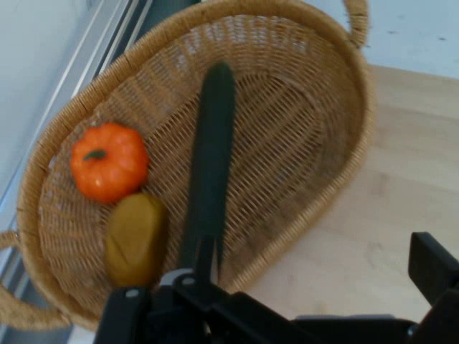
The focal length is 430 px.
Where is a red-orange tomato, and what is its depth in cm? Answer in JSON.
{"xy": [110, 161], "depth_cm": 43.0}
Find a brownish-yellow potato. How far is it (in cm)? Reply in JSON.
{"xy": [137, 240], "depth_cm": 38.7}
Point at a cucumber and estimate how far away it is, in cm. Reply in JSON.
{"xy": [211, 173], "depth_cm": 39.5}
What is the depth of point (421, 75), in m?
0.444
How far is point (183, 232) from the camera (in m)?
0.381
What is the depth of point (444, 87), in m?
0.432
